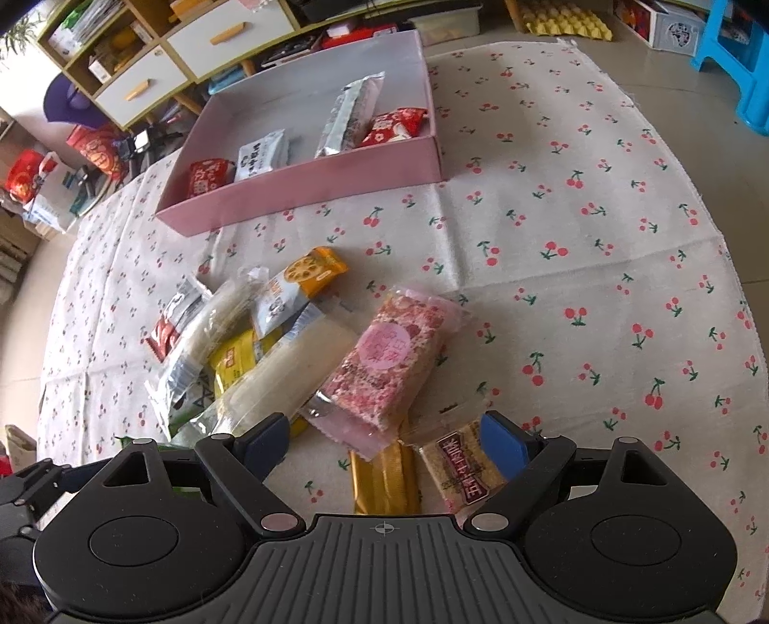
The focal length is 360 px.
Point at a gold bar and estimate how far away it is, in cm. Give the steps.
Pixel: (385, 479)
Edges: (351, 482), (417, 476)
Apparent span = √((417 − 351)² + (482 − 476)²) = 66 px
True span ≈ 3.5 cm
Distance = focal length × true span ÷ apparent span = 360 × 3.5 ÷ 66 = 19.1 cm
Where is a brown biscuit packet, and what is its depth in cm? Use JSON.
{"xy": [462, 466], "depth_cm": 15.9}
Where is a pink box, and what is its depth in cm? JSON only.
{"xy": [308, 191], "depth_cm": 25.6}
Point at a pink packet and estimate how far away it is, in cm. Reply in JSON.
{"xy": [390, 350], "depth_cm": 17.9}
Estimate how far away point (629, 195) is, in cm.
19.2
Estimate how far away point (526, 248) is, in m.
0.208
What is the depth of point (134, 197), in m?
0.385
